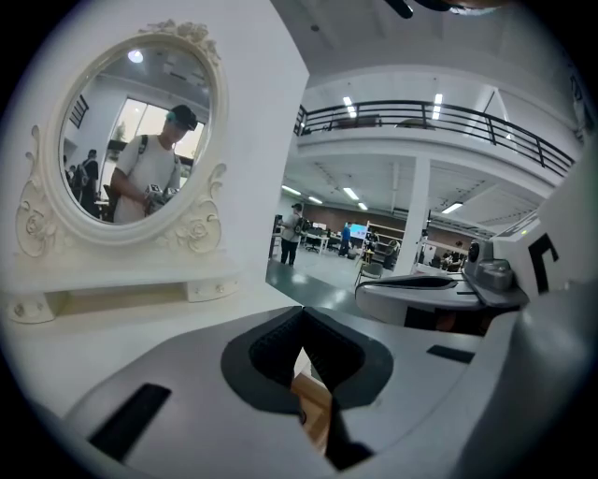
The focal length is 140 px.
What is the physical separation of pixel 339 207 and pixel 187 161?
4.671 metres

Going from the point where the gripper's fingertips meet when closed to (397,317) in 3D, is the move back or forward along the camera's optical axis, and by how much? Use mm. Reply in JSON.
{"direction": "back", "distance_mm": 21}

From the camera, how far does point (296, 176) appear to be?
161.85 inches

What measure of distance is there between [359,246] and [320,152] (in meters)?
3.094

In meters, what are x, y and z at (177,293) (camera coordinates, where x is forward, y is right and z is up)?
(0.327, -0.366, -0.170)

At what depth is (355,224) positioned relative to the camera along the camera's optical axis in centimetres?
451.2

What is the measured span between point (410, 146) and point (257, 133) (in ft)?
7.795

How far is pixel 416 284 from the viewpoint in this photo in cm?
11.9

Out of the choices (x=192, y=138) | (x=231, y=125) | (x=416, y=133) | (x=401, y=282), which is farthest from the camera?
(x=416, y=133)

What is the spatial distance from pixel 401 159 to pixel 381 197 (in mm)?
2220

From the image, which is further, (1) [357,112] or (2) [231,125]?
(1) [357,112]

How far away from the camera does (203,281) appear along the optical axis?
0.331 metres

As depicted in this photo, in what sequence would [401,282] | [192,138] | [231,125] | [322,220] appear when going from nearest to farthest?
[401,282], [192,138], [231,125], [322,220]

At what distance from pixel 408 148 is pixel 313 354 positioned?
2.689m

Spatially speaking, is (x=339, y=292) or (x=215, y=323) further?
(x=339, y=292)

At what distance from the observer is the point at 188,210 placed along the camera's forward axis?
0.354 meters

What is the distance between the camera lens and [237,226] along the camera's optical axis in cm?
53.9

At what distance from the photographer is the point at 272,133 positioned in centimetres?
56.6

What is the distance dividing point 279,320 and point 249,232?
0.567 meters

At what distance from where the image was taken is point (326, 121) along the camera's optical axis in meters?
2.528

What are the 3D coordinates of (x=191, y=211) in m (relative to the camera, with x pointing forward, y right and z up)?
(0.361, -0.331, 0.075)

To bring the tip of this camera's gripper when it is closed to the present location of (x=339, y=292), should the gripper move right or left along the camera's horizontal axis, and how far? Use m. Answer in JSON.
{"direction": "right", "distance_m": 0.671}

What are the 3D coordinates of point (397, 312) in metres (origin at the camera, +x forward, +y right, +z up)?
(0.089, 0.076, -0.060)

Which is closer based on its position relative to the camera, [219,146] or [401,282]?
[401,282]

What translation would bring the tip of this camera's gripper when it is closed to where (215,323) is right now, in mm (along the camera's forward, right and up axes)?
(172, -216, -159)

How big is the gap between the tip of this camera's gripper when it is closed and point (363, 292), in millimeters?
52

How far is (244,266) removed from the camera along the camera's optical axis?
2.029 feet
